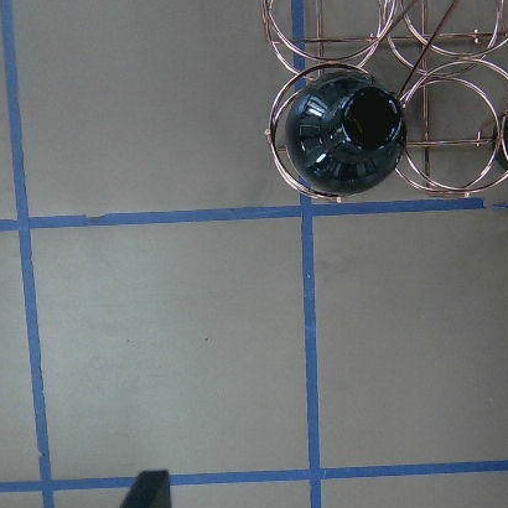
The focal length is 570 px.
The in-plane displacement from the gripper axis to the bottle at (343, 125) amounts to 6 mm right and 110 mm up.
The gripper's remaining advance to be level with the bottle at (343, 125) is 87 mm.
